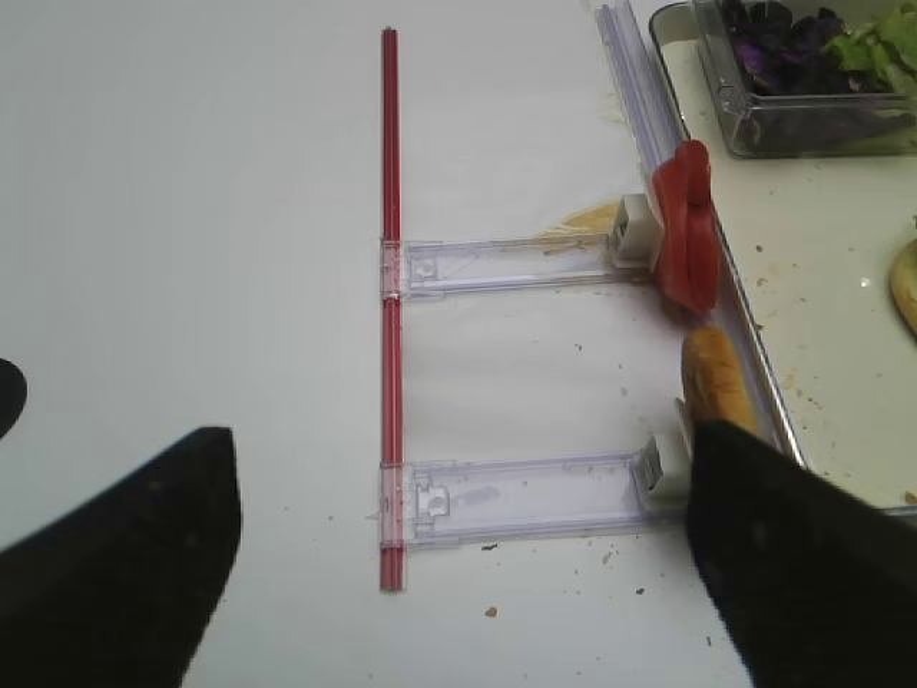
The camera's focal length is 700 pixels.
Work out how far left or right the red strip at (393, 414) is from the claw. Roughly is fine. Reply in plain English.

The lateral move that lines the hand up with the red strip at (393, 414) is 3 cm left.

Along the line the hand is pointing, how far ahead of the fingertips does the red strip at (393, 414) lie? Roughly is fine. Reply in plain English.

The axial distance from the jaws to the red strip at (393, 414) is 21 cm.

